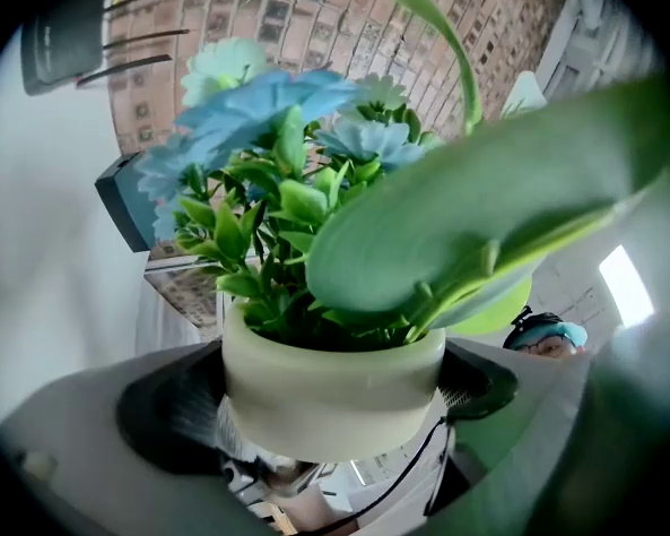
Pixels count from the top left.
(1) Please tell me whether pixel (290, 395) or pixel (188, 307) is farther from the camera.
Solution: pixel (188, 307)
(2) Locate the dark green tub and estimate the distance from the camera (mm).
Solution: No dark green tub visible.
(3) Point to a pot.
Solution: (332, 388)
